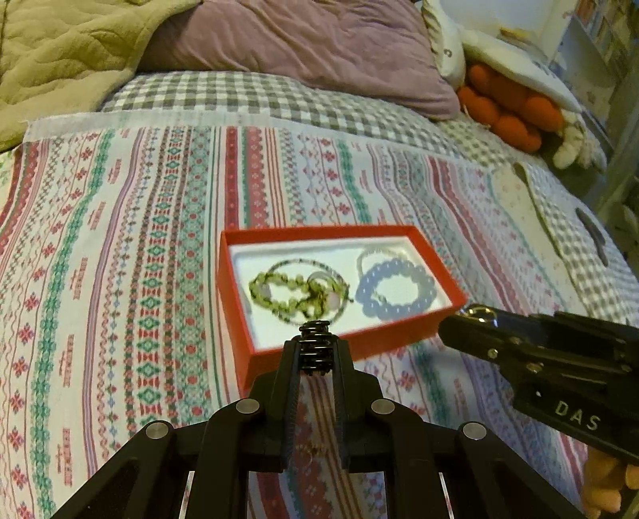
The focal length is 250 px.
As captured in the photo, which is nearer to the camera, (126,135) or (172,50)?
(126,135)

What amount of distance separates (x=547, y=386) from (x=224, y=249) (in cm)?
20.8

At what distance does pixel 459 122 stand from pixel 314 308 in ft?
2.385

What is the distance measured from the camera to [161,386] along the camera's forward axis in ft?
0.547

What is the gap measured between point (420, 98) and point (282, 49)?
0.360 metres

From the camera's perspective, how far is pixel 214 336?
0.672ft

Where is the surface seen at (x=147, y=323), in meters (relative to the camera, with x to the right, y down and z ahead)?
(-0.133, 0.044, 0.189)

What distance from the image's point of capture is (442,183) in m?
0.420

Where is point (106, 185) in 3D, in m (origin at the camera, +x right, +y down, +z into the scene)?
(-0.262, -0.099, 0.269)

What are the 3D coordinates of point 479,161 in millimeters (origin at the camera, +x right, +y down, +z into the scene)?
(357, -233, 531)

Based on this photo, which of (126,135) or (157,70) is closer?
(126,135)

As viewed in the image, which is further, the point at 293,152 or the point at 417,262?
the point at 293,152

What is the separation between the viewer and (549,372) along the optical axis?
0.289 ft

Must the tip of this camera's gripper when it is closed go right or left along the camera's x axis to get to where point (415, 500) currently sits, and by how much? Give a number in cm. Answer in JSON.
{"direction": "right", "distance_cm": 2.1}

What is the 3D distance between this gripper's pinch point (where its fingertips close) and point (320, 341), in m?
0.006

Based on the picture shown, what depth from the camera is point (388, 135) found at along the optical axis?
1.483 ft

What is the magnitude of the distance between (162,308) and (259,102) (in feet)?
1.192

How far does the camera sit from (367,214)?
333mm

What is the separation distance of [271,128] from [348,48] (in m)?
0.395

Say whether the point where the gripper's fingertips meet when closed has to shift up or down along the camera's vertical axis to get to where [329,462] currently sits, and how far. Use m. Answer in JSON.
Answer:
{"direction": "down", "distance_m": 0.107}

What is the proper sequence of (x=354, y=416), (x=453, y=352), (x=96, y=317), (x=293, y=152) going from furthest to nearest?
(x=293, y=152) → (x=453, y=352) → (x=96, y=317) → (x=354, y=416)

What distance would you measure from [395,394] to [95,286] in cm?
27.5

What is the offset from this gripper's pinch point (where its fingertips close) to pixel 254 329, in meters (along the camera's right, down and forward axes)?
(-0.042, 0.007, 0.051)

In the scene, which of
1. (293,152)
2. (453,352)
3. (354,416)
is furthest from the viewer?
(293,152)

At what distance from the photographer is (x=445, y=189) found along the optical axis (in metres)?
0.417

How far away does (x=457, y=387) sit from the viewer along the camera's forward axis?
22.6cm

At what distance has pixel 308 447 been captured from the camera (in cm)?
17.4
